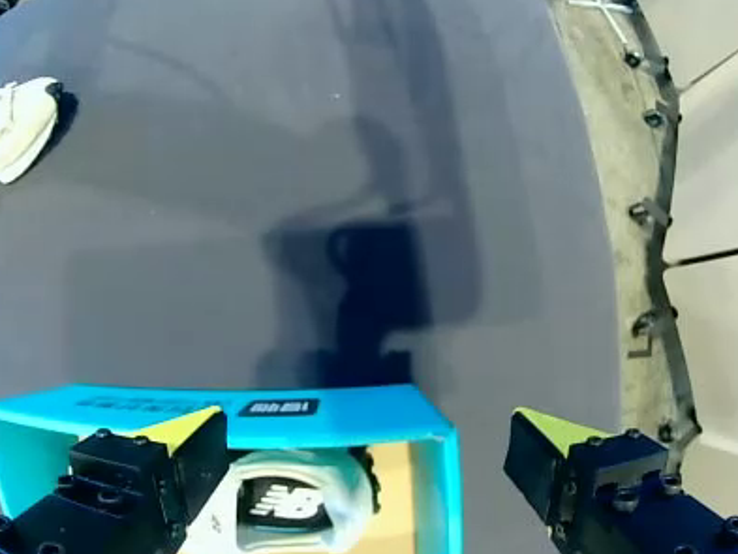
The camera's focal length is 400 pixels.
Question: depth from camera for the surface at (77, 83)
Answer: 0.364 m.

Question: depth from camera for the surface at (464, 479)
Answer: 0.346 m.

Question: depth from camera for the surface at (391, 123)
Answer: 0.377 m.

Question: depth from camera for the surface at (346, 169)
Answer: 0.369 m.

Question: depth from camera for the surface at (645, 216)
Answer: 1.180 m.

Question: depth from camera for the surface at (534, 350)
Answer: 0.362 m.

